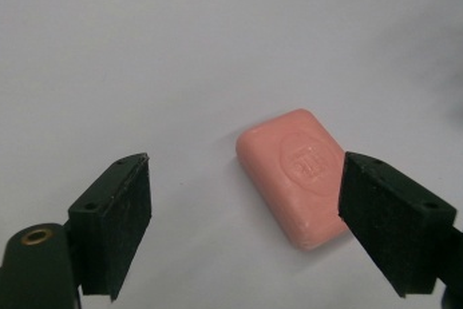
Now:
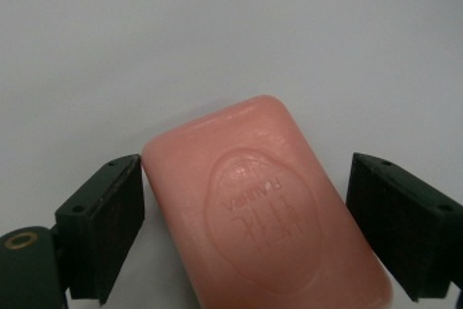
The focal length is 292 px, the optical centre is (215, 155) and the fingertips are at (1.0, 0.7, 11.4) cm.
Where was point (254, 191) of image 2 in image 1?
[304, 150]
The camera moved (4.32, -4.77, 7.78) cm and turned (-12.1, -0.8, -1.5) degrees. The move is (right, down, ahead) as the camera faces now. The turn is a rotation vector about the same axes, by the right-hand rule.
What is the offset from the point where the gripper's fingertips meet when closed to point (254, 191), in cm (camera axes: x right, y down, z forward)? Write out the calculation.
Match in image 1: (304, 150)
Lens distortion: small
Corrected for the turn = (304, 150) rotated by (12.1, 0.8, 1.5) degrees = (312, 89)
Parallax in y = 89 − 191 = -102 px
Pixels from centre = 89 − 155 = -66 px
Depth = (focal length × move down − pixels from centre × move ahead) / parallax = (292 × (-4.77) − (-66) × 7.78) / (-102) = (-1392.84 − (-513.48)) / (-102) = -879.36 / (-102) = 8.6 cm
Right of the camera = (x − centre x) × depth / focal length = (254 − 215) × 8.6 / 292 = 1.1 cm
Down from the camera = (y − centre y) × depth / focal length = (191 − 155) × 8.6 / 292 = 1.1 cm
Offset = (right, down, depth) − fingertips = (1.1, 1.1, 8.6) − (1.0, 0.7, 11.4) = (0.1, 0.4, -2.8) cm
Between the fingers? maybe
